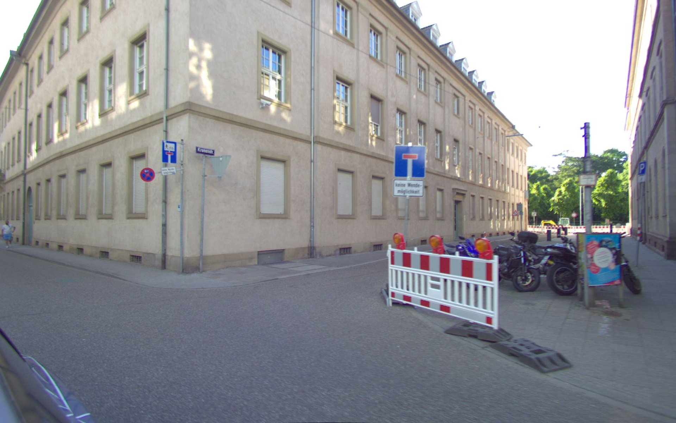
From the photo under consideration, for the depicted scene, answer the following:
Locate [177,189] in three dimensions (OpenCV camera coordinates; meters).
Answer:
(-4.76, -0.61, 10.75)

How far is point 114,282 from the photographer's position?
959 cm

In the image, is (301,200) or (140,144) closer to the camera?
(140,144)

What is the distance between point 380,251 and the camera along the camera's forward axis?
18771mm

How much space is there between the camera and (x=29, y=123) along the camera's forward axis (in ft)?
80.3

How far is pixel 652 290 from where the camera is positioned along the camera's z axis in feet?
23.5

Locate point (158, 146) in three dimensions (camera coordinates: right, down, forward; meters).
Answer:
(-5.75, -2.03, 11.59)

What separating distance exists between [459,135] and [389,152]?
42.0 ft

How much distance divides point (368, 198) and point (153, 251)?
10019mm

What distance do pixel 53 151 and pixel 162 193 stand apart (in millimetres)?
12791

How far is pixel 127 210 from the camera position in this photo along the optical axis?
42.5ft

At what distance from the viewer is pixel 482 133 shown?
34696mm

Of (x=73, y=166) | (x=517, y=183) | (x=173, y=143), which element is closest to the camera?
(x=173, y=143)

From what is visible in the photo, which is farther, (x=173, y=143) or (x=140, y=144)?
(x=140, y=144)

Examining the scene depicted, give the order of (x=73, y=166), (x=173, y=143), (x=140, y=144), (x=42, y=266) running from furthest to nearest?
(x=73, y=166) → (x=42, y=266) → (x=140, y=144) → (x=173, y=143)

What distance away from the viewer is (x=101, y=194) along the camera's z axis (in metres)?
14.8

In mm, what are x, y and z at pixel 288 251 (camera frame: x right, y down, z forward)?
(-1708, 1545, 13660)

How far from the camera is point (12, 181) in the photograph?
27693 millimetres

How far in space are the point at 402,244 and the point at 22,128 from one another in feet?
92.6

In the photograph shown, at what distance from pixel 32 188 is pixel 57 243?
7.94m

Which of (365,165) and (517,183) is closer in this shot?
(365,165)

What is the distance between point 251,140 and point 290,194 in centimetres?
253

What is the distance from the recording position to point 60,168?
18.3 metres
